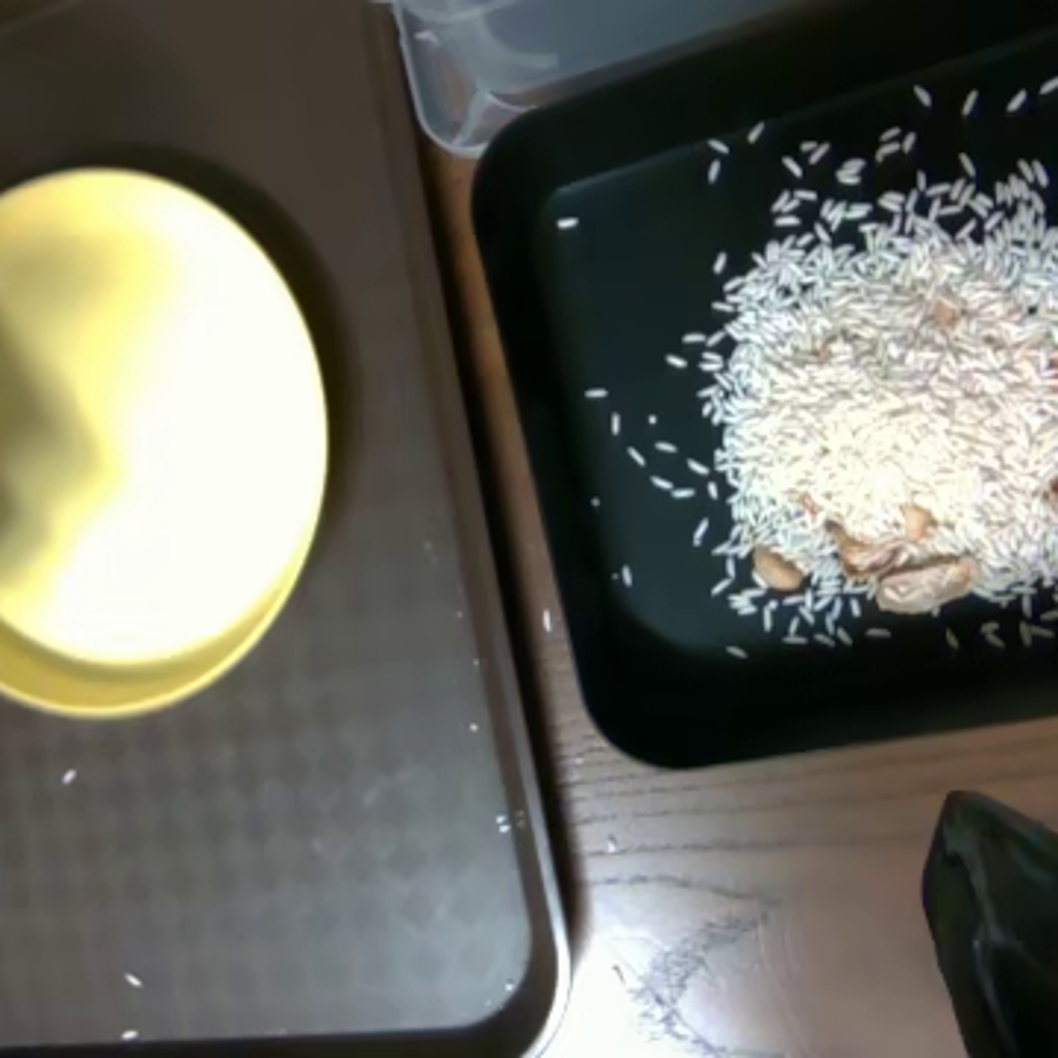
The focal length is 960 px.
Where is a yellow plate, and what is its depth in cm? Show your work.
Pixel: (95, 454)
Edges: (95, 171), (95, 715)
Apparent span = 715 - 171 = 544 px
Physical span ≈ 19.4 cm
Depth = focal length · physical span / apparent span = 960 · 19.4 / 544 = 34.2 cm
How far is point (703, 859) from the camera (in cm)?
29.4
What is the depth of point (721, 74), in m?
0.27
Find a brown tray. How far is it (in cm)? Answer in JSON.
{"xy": [280, 856], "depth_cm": 33.4}
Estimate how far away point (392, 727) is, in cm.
32.0
